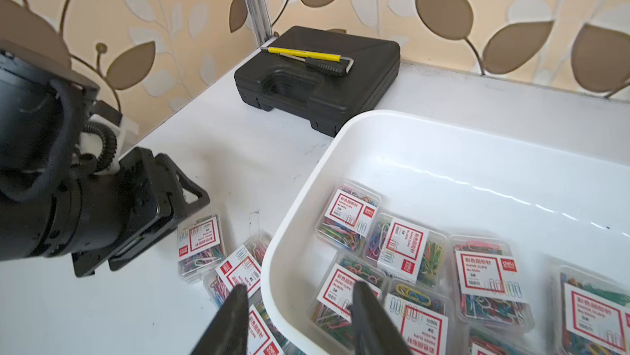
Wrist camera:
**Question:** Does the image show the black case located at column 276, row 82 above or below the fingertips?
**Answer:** above

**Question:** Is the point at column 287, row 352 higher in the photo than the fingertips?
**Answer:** no

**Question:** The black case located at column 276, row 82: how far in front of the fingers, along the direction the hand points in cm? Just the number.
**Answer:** 41.1

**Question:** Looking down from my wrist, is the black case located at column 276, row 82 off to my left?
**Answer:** yes

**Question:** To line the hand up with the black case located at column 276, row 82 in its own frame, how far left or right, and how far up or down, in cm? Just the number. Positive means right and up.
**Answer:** (-4.1, -3.8)

